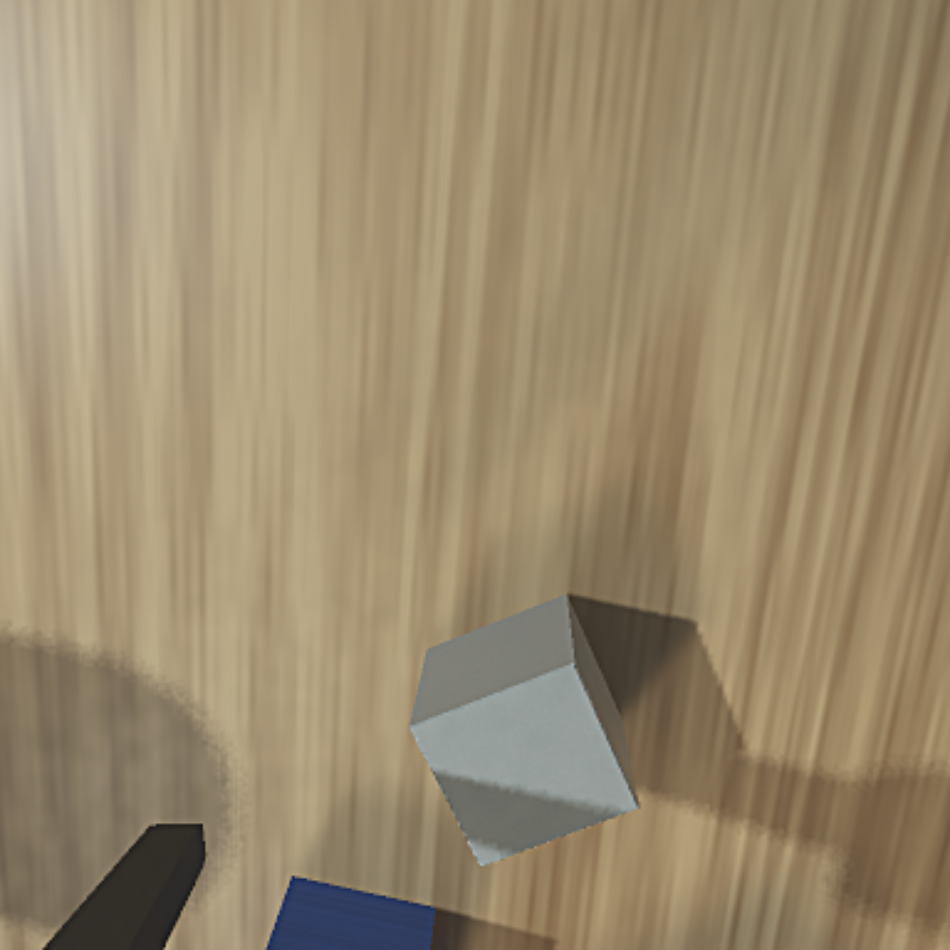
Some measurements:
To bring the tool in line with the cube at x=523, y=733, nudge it left.
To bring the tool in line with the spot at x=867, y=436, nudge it right.
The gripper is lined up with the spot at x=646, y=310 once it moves 0.01m to the right and 0.06m up.
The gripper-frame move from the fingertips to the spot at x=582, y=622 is 0.00m to the left, 0.01m up and 0.05m forward.
